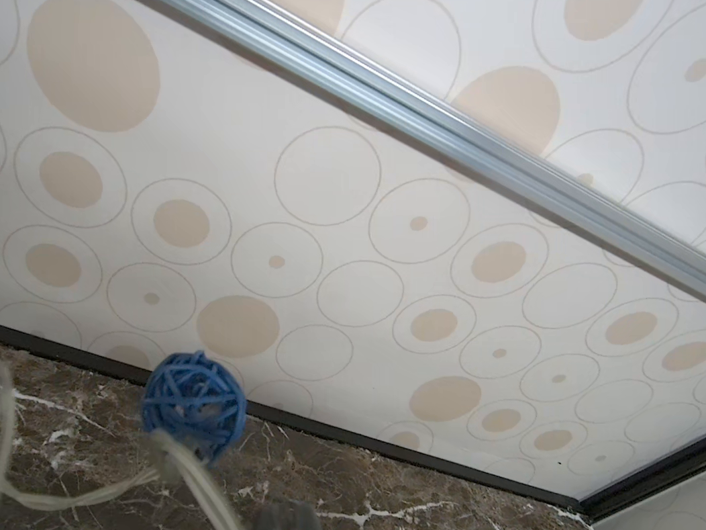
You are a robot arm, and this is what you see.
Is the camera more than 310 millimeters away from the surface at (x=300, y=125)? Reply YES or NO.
YES

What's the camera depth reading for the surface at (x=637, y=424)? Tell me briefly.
Estimated at 785 millimeters.

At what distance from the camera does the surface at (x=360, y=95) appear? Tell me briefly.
That's 363 millimeters.

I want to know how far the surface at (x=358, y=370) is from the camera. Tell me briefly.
Approximately 636 millimeters.

